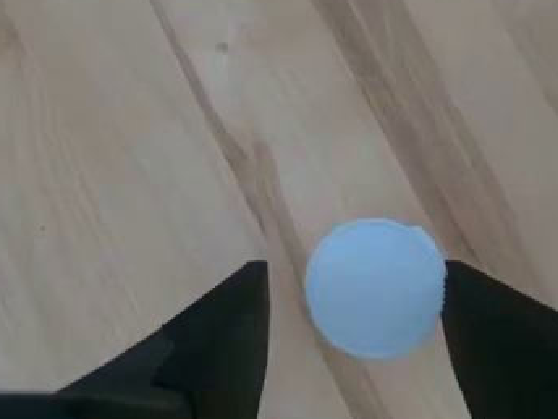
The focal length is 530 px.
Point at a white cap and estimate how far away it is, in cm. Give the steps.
Location: (376, 272)
Edges: (365, 356), (382, 221)
Size in pixels = sqrt((382 - 365)^2 + (356 - 221)^2) = 136 px
Physical size ≈ 2.6 cm
Depth = focal length * physical size / size in pixels = 530 * 2.6 / 136 = 10.1 cm
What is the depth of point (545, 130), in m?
0.15
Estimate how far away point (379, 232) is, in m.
0.10
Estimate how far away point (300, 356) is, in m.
0.16
